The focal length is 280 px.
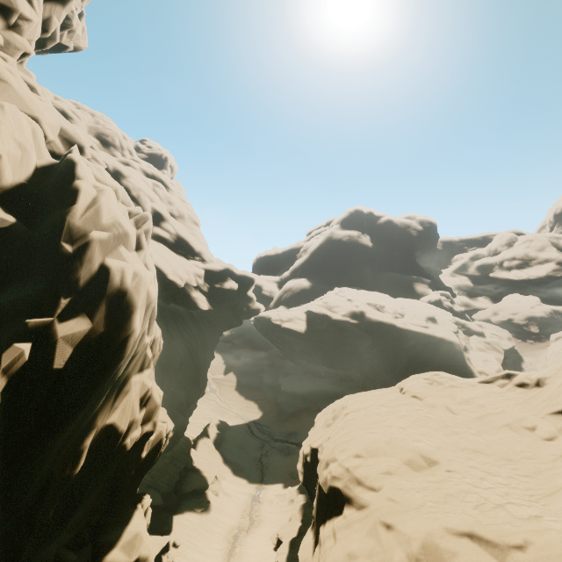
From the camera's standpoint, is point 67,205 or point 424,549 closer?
point 67,205

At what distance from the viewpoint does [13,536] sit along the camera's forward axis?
5668 millimetres

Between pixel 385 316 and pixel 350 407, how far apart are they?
101 ft

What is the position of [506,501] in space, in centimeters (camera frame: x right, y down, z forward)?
(792, 777, 988)

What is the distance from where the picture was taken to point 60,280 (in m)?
5.21

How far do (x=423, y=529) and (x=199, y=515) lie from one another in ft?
62.8

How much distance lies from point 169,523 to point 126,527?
517 inches

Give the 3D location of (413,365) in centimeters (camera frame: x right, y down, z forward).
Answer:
(1915, 1228, 4072)

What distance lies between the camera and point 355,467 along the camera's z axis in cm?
1207

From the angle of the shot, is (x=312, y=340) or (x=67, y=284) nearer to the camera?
(x=67, y=284)

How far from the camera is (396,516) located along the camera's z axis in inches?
388

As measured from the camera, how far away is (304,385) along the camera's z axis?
1891 inches

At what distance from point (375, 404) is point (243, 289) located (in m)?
22.0

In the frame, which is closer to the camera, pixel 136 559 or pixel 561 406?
pixel 136 559

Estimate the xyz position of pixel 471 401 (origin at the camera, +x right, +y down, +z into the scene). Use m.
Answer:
(11.04, 7.01, 16.31)

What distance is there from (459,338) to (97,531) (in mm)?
51777

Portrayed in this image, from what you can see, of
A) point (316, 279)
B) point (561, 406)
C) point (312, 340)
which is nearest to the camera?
point (561, 406)

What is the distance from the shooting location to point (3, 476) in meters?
4.66

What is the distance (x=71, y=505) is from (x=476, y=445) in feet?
51.8

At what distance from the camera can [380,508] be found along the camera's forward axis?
10305 millimetres

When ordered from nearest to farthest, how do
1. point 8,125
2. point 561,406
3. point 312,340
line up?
point 8,125 → point 561,406 → point 312,340

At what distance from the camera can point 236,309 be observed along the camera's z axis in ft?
112

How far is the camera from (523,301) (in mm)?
69688
